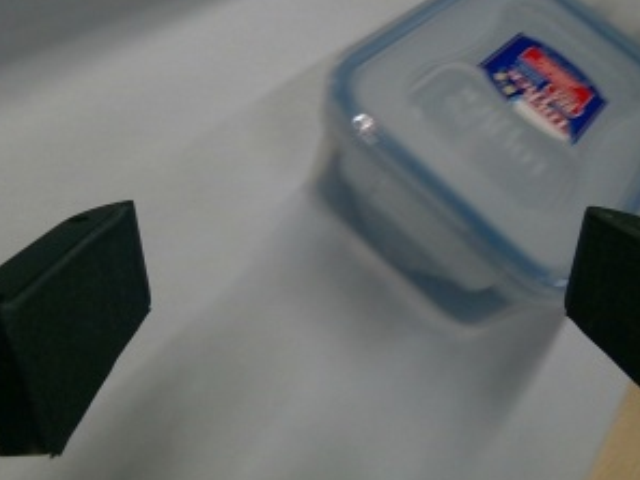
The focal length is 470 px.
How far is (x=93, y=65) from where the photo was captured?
16.9 cm

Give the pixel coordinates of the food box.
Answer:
[505,138]

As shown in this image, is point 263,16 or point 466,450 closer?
point 466,450

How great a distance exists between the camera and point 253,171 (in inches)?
6.55

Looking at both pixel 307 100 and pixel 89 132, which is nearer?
pixel 89 132

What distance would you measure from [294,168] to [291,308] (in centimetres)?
5.3

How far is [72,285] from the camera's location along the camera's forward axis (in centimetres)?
7.3

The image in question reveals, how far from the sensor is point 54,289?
69mm

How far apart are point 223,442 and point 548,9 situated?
0.182 m

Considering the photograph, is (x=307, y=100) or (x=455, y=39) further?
(x=307, y=100)

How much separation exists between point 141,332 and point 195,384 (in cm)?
2.1

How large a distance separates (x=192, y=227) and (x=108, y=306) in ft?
0.230

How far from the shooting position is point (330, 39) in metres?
0.208

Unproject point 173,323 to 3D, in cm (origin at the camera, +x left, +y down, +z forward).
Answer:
(4.2, 2.4, 13.6)

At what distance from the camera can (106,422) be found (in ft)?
0.395

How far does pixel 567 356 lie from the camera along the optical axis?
0.540 ft

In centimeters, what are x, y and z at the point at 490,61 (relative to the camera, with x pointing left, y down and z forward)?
(-5.4, -5.7, 14.7)

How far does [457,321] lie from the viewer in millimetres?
159
